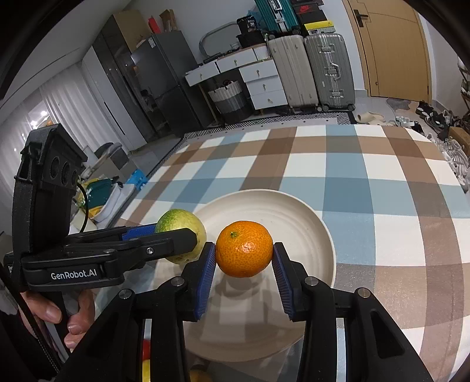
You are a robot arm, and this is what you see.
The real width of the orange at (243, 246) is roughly 3.8 centimeters.
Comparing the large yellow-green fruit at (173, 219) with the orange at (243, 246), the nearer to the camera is the orange.
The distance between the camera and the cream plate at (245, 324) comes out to 14.3 centimeters.
